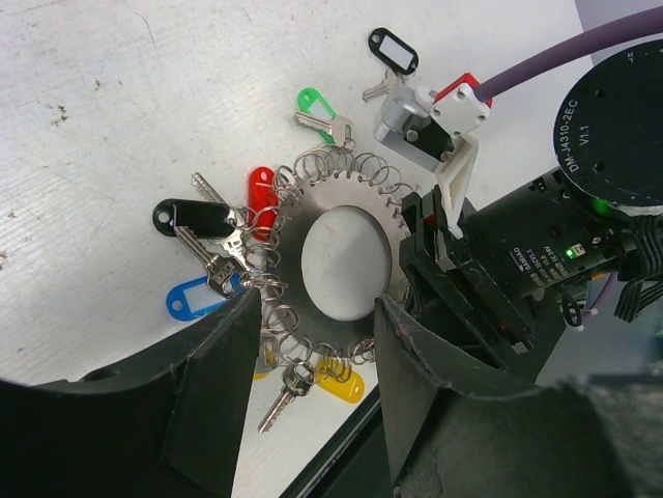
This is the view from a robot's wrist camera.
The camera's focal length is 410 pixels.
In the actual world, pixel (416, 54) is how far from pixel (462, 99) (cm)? I get 20.9 centimeters.
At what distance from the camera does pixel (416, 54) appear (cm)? Pixel (416, 54) sits about 34.5 centimeters away.
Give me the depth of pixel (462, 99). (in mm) Around 166 millimeters.
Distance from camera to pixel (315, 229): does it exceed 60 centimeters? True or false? false
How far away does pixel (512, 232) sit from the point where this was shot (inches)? It's roughly 8.3 inches from the lens.
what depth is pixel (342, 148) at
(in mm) Estimated at 308 millimeters.
